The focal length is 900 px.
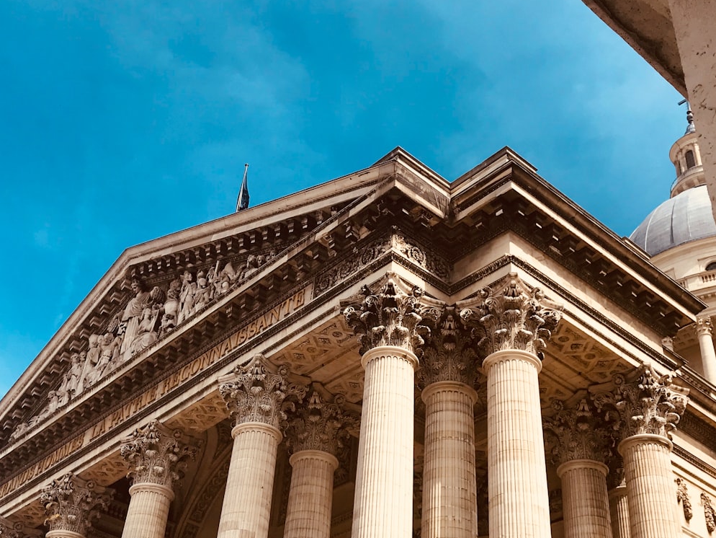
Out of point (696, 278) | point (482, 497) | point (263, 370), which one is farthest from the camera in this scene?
point (696, 278)

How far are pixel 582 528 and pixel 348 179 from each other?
9.07 m

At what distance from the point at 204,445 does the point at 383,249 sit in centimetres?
1415

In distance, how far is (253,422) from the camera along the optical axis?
19.4 meters

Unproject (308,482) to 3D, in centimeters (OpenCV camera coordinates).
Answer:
(-111, 479, 2005)

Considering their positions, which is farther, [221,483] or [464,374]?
[221,483]

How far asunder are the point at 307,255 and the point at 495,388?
5561 millimetres

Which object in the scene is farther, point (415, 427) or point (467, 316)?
point (415, 427)

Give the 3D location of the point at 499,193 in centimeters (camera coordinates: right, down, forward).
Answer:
(283, -150, 1788)

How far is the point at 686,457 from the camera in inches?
927

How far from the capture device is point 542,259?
18.5m

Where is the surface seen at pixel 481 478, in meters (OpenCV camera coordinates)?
(3.29, 5.58, 23.81)

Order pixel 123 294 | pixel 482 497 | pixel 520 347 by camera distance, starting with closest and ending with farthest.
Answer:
pixel 520 347 → pixel 482 497 → pixel 123 294

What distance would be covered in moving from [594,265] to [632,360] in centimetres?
225

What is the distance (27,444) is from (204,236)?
9.86 meters

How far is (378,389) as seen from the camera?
16.7 m

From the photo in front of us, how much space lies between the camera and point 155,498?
22.1 meters

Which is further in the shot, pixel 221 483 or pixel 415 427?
pixel 221 483

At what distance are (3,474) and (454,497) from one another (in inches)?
774

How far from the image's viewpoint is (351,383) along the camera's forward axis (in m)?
20.7

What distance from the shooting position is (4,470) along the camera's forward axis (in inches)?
1182

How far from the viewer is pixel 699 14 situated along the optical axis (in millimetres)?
4198

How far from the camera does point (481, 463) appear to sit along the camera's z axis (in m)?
23.7
